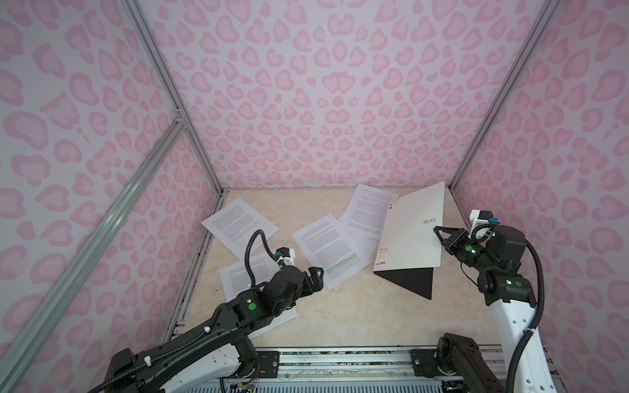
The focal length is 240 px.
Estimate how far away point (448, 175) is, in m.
1.216
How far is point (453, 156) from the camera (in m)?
1.135
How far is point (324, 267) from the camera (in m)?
0.959
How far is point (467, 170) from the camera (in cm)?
115.5
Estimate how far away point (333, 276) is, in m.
0.933
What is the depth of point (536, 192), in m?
0.805
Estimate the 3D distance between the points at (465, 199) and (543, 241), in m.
0.434
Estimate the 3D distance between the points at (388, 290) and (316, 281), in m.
0.331
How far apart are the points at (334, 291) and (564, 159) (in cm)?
81.4
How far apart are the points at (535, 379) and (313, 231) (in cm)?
79.5
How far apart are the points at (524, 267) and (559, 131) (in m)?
0.451
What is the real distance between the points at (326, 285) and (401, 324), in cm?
28.4
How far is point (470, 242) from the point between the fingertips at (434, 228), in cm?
11.8
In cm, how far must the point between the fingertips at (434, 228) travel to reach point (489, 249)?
18.1
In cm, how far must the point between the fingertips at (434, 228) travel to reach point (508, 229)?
20.0
